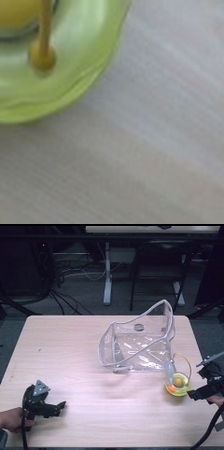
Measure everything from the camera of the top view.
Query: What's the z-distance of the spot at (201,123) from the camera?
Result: 24.3 centimeters
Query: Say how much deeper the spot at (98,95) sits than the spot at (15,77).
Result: 5.9 centimeters
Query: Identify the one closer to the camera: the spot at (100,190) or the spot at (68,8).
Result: the spot at (68,8)
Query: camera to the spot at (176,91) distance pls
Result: 24.2 centimeters
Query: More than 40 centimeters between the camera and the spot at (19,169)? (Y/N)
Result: N
